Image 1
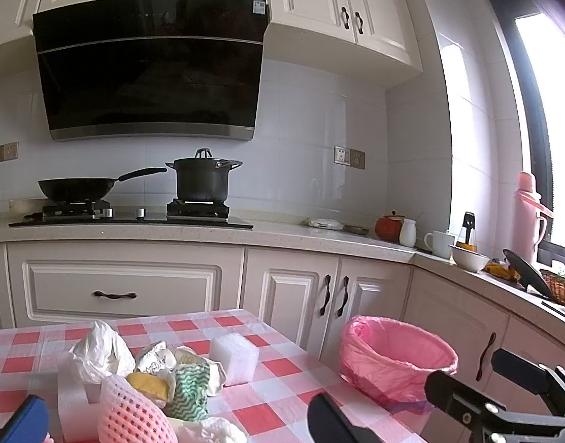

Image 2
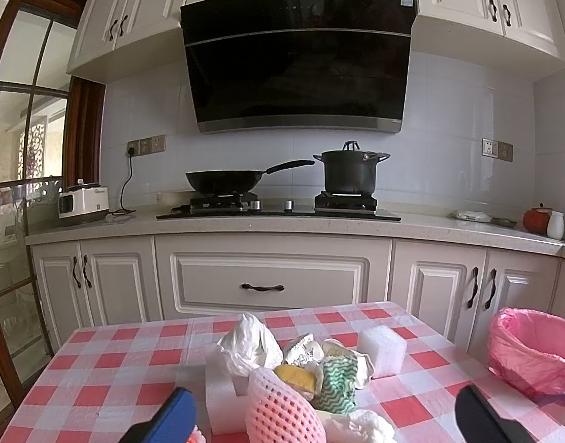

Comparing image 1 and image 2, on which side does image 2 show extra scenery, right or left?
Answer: left
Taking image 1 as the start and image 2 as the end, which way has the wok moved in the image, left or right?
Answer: right
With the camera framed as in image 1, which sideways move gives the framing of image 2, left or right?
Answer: left
